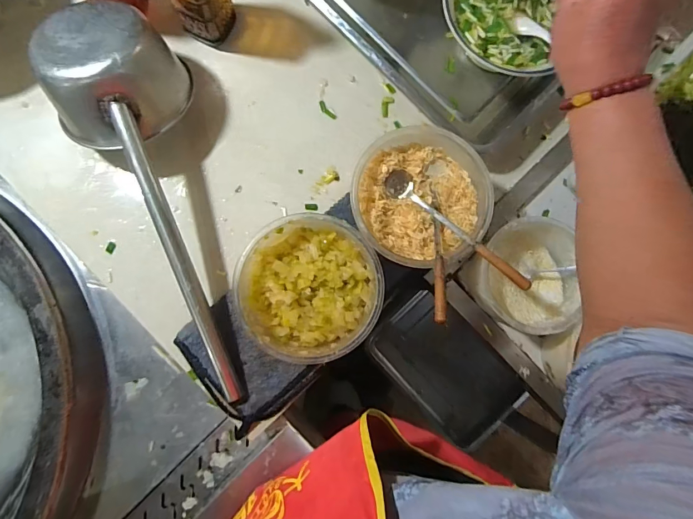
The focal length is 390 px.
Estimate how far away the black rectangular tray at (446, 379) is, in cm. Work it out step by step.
Edges: (395, 312), (498, 421)
True size across the view: about 35.6 cm
Size in the image = sqrt((498 - 395)^2 + (421 - 312)^2) = 150 px
Depth = focal length * true size / size in the image = 390 * 35.6 / 150 = 92.6 cm
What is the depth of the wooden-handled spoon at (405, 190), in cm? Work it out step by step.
Edges: (389, 172), (525, 290)
True size across the view: about 20.1 cm
Size in the image = sqrt((525 - 389)^2 + (290 - 172)^2) = 180 px
Depth = focal length * true size / size in the image = 390 * 20.1 / 180 = 43.6 cm
